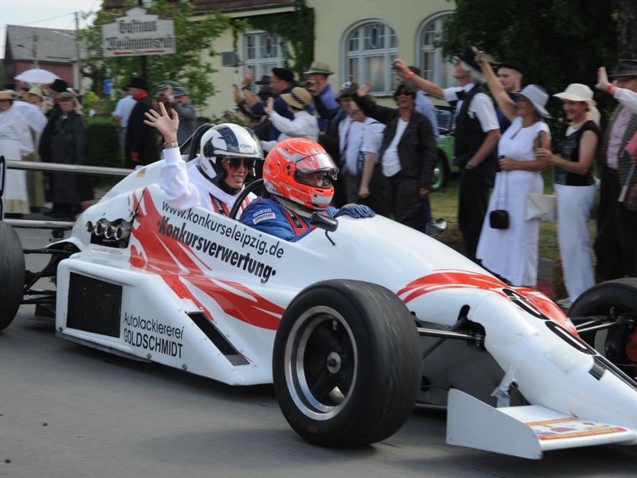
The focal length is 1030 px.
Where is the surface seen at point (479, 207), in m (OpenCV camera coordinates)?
(1.44, -0.29, 9.25)

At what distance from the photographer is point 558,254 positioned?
1081 centimetres

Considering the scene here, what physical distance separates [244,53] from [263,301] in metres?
24.4

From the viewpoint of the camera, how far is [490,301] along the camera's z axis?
4754mm

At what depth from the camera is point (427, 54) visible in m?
25.2

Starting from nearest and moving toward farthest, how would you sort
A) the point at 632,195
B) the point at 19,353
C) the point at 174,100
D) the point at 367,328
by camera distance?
the point at 367,328
the point at 19,353
the point at 632,195
the point at 174,100

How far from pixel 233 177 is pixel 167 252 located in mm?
647

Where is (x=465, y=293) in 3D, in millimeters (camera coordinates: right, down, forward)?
(694, 258, 4879)

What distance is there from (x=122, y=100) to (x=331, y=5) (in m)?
10.6

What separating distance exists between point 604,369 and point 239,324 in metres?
2.06

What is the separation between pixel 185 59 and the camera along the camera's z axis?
19.3 metres

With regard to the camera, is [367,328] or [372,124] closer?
[367,328]

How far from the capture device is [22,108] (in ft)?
48.3

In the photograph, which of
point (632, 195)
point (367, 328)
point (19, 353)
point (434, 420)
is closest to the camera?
point (367, 328)

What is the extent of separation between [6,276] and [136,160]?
20.7ft

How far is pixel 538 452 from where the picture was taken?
3900 mm

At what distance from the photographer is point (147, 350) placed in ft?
19.5

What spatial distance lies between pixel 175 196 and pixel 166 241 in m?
0.30

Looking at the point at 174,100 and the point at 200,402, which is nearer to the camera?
the point at 200,402

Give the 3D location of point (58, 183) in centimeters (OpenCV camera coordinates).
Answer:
(-349, -75, 1384)

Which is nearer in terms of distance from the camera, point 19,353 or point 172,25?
point 19,353

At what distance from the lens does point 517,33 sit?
716 inches

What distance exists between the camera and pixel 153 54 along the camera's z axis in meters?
15.3
